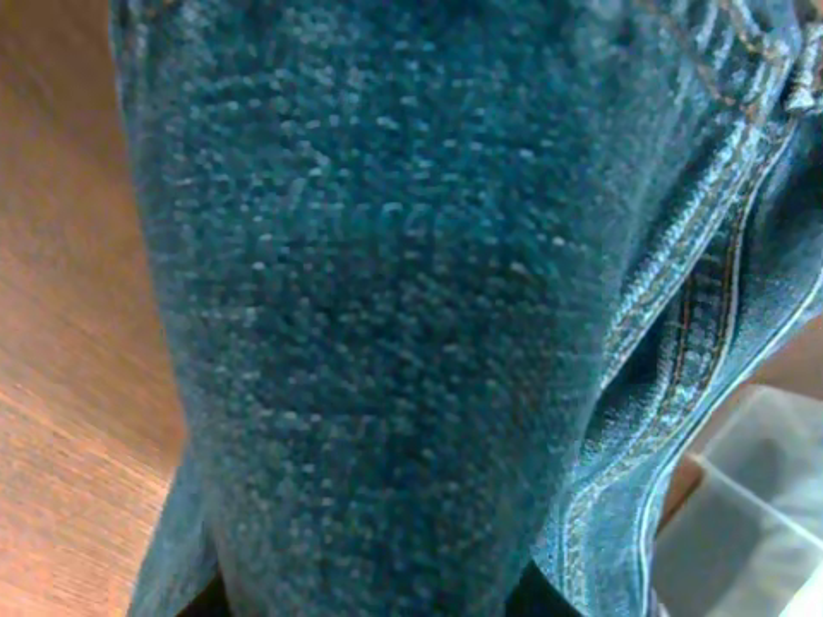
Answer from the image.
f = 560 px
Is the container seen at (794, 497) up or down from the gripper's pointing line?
down
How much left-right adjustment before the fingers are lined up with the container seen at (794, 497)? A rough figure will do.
right 241 mm
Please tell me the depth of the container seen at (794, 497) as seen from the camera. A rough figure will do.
322 mm
